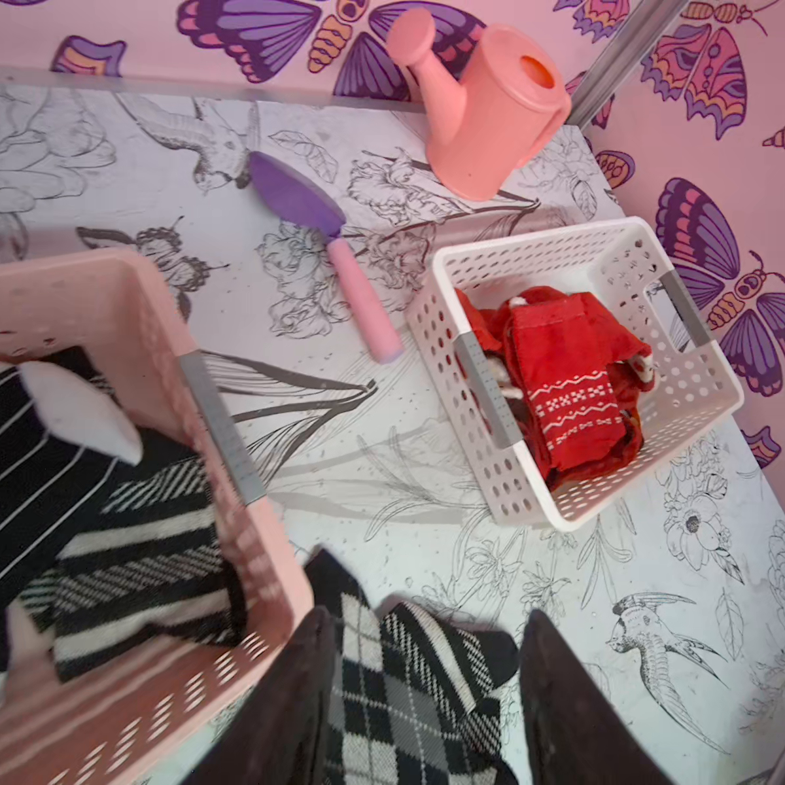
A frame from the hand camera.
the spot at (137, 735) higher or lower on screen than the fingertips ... Lower.
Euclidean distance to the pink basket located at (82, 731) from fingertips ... 23.5 cm.
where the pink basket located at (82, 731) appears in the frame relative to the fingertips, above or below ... Below.
